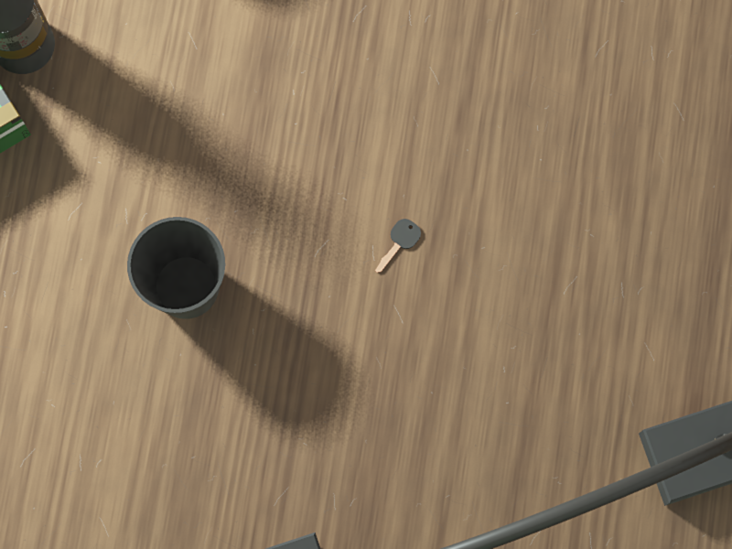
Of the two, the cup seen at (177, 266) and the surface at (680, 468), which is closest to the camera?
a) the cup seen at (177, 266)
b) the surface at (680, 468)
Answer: b)
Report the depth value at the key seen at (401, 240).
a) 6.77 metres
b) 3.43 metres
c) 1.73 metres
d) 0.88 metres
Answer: c)
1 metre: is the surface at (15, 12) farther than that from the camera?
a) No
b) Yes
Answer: b)
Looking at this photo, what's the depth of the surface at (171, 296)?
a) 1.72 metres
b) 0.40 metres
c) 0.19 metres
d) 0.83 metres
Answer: a)
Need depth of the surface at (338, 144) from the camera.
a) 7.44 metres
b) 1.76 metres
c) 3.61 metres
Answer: b)
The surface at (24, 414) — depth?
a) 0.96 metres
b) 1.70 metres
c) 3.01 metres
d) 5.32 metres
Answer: b)
